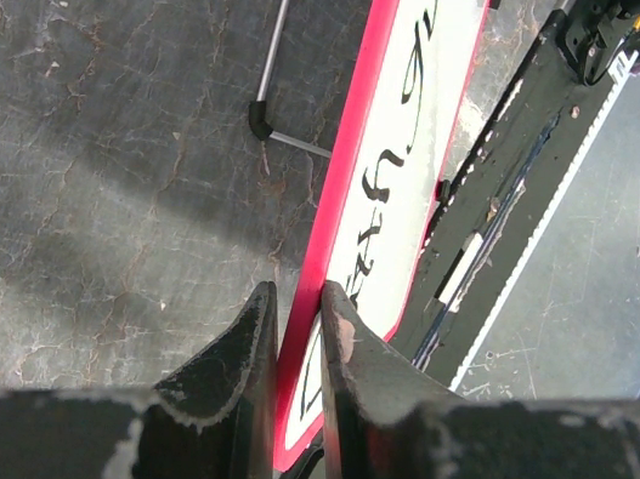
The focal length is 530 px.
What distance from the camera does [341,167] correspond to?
136mm

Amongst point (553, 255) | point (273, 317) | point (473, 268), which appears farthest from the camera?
point (553, 255)

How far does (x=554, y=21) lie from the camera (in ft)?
1.532

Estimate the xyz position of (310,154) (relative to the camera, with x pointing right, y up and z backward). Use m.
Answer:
(-0.007, 0.059, -0.365)

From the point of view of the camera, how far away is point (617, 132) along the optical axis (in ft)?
1.825

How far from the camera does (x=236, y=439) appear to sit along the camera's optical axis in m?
0.056

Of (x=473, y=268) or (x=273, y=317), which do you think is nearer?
(x=273, y=317)

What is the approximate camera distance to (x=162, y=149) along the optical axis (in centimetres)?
31.0

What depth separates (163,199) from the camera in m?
0.317

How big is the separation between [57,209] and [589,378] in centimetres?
60.3

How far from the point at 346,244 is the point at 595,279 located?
1.737 feet

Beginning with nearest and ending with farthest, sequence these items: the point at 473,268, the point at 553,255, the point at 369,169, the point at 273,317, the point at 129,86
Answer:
1. the point at 273,317
2. the point at 369,169
3. the point at 129,86
4. the point at 473,268
5. the point at 553,255

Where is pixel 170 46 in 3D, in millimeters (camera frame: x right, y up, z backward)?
(-87, 113, -300)

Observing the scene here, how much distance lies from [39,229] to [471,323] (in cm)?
36.8

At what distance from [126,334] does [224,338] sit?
0.245 m

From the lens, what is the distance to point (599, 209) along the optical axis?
56.6 cm

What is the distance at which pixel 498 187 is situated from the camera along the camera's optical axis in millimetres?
475

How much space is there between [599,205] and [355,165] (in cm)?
51.5

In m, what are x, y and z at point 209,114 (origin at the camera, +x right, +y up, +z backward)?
(-0.068, 0.077, -0.320)

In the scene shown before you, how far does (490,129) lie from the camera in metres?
0.455

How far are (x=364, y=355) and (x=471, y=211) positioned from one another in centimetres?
39.4

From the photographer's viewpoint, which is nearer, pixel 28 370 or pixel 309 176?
pixel 28 370

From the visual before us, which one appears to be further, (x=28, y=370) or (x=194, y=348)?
(x=194, y=348)
